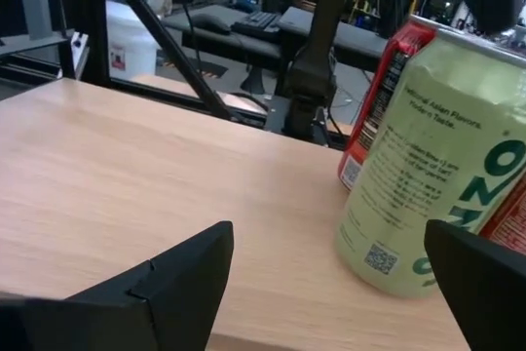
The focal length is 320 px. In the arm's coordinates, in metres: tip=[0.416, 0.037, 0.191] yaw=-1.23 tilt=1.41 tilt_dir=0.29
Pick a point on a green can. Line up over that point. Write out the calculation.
Green can: at (452, 166)
Where the gripper would land: (289, 335)
Offset right in the picture ~ 0.047 m
Offset up in the picture ~ 0.031 m
Picture right, in the arm's axes = (cos(yaw), sin(yaw)) = (cos(-1.23), sin(-1.23)) = (0.334, -0.942)
Picture up, in the arm's axes = (-sin(yaw), cos(yaw)) = (0.942, 0.334)
Move = offset right * picture right + offset up * picture up = 0.047 * (0.334, -0.942) + 0.031 * (0.942, 0.334) = (0.045, -0.034) m
Goal = tip + move = (0.416, 0.037) + (0.045, -0.034) = (0.461, 0.003) m
Distance to move = sqrt(0.045**2 + (-0.034)**2) = 0.056 m
Lined up before moving (within 0.02 m)? 0.056 >= 0.02, so no
